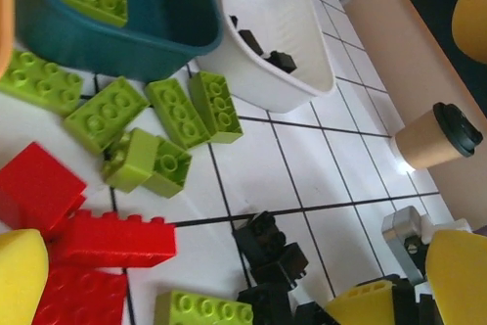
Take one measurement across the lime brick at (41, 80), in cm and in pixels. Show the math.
True span: about 3.1 cm
Edge pixels: (33, 103), (49, 62)
Span in the image = sqrt((49 - 33)^2 + (103 - 62)^2) = 44 px
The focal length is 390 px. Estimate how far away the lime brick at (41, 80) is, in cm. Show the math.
Distance = focal length * true span / span in the image = 390 * 3.1 / 44 = 27.5 cm
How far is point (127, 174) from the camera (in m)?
0.247
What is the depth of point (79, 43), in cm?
25.4
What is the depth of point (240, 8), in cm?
50.9
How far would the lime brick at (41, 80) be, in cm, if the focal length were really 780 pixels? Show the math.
Distance = focal length * true span / span in the image = 780 * 3.1 / 44 = 55.0 cm
